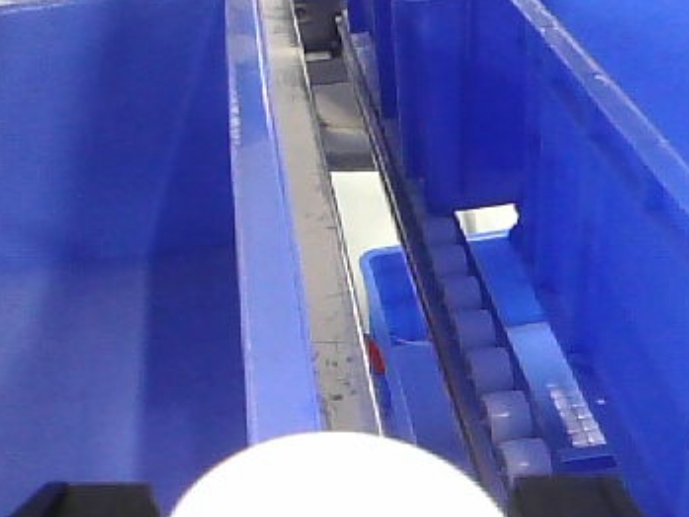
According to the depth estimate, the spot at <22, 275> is sixty-one centimetres from the camera.
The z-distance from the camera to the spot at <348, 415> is forty-six centimetres.
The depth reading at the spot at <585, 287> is forty-nine centimetres.
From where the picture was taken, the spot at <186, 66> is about fifty-five centimetres away.
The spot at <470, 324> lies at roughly fifty-three centimetres from the camera.
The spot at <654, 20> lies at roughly fifty-seven centimetres from the camera.
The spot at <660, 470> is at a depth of forty-three centimetres.
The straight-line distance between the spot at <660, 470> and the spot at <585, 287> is ten centimetres.
